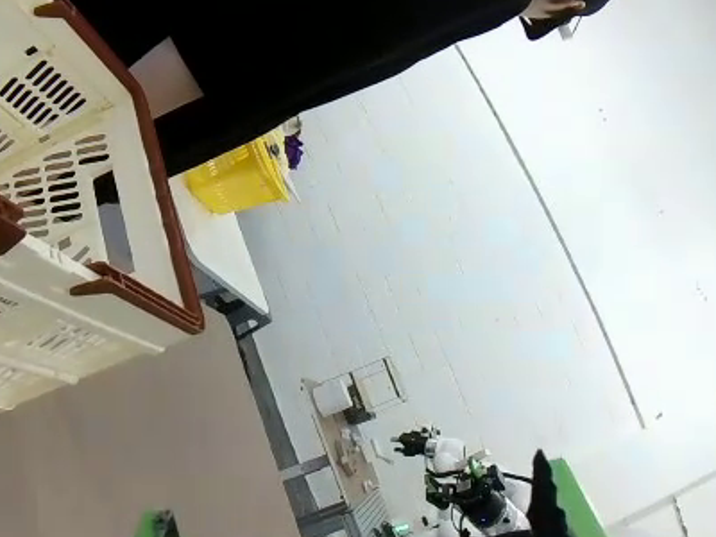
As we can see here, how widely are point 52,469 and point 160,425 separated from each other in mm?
275

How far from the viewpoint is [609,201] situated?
4434 millimetres

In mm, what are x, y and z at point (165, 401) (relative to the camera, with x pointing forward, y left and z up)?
(854, 265, -183)

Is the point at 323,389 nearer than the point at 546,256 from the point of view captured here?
Yes

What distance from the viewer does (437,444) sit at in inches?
109.43

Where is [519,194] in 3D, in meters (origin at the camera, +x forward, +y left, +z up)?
(4.590, -1.174, 0.544)

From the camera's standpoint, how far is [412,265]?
4.633m

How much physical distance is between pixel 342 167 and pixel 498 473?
3.946 m

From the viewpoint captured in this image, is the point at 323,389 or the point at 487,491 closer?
the point at 487,491

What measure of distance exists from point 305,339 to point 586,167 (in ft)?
7.908

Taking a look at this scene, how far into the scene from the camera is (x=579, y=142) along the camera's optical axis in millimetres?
4572

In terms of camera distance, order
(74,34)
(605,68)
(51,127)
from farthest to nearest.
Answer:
(605,68), (51,127), (74,34)

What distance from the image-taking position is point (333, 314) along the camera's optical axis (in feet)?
15.280

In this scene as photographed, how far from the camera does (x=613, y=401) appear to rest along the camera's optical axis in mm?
4136

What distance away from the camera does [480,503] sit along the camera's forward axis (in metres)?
1.166

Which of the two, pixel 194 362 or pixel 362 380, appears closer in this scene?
pixel 194 362

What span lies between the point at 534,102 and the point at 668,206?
1.262 meters

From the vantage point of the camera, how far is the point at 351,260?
472.8 centimetres

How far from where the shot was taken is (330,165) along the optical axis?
194.45 inches

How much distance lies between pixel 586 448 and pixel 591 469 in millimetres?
153

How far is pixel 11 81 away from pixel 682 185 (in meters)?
4.710

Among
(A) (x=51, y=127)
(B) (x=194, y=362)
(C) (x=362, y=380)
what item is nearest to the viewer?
(A) (x=51, y=127)

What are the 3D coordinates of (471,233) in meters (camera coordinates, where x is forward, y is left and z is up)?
(4.600, -0.814, 0.254)
